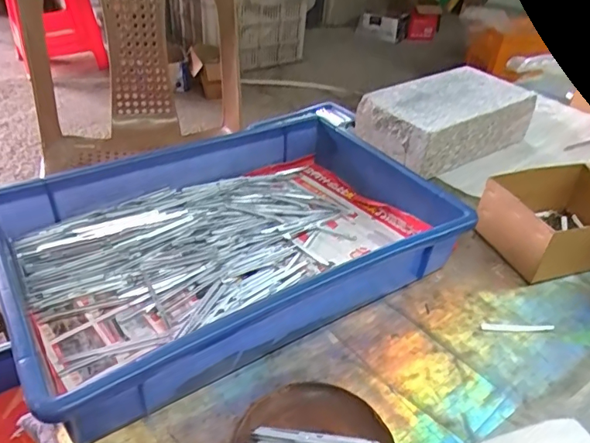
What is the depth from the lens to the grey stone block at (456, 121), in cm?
75.1
